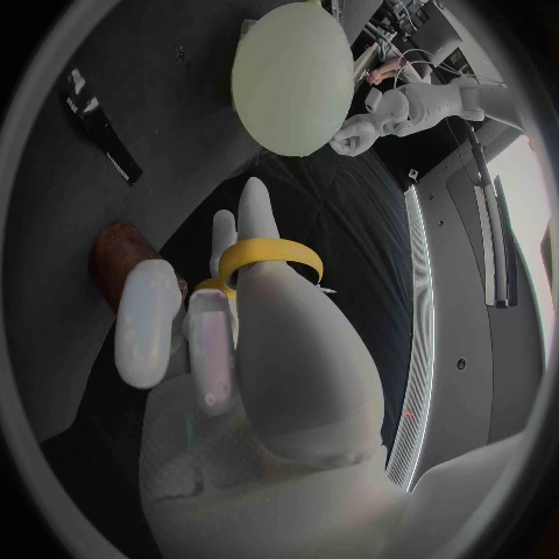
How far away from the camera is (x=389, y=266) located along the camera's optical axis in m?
1.157

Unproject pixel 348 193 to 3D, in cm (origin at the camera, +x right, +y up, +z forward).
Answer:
(61.5, 56.4, 115.0)

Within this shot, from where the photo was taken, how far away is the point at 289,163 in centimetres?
92.3

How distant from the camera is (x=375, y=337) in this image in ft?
2.879

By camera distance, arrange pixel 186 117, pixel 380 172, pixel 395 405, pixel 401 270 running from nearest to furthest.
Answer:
pixel 186 117
pixel 395 405
pixel 401 270
pixel 380 172

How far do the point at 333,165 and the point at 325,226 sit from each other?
0.640 m

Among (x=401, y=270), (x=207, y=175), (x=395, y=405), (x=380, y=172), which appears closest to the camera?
(x=207, y=175)

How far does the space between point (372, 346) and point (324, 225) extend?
2.238ft

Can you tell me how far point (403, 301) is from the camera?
1143 millimetres

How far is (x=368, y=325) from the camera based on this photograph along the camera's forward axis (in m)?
0.871

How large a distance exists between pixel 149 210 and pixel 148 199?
0.018 m

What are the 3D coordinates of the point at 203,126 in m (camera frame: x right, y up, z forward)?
(-0.118, 0.200, 0.194)

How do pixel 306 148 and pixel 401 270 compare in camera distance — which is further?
pixel 401 270

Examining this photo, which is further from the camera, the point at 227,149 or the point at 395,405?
the point at 395,405

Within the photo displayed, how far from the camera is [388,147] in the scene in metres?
1.843

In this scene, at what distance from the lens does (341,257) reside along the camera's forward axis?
35.36 inches

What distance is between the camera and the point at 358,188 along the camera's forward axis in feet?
4.146

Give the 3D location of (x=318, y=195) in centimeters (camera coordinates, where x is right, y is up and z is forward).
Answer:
(28.9, 44.3, 96.0)

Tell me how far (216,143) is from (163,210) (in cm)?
14.0

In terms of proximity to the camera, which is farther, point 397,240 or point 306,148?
point 397,240

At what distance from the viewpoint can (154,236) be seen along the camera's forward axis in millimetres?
241

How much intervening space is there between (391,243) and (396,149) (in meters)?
1.725

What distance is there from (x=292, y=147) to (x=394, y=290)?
1365mm
